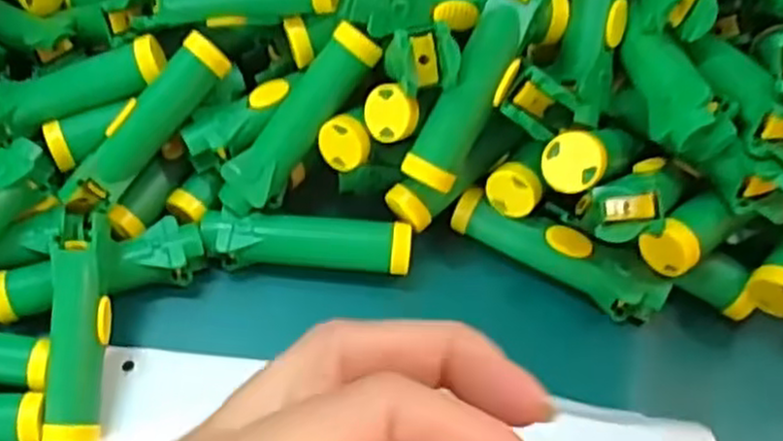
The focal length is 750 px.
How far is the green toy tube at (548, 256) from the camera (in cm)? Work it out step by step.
Endpoints: (461, 195), (661, 308)
Real span ≈ 8.7 cm
Apparent span = √((661 - 461)² + (308 - 195)²) = 230 px
Depth = focal length × real span / apparent span = 750 × 8.7 / 230 = 28.4 cm
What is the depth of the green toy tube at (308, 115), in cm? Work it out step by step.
Endpoints: (368, 37), (228, 209)
Real span ≈ 8.5 cm
Apparent span = √((368 - 228)² + (209 - 37)²) = 222 px
Depth = focal length × real span / apparent span = 750 × 8.5 / 222 = 28.7 cm
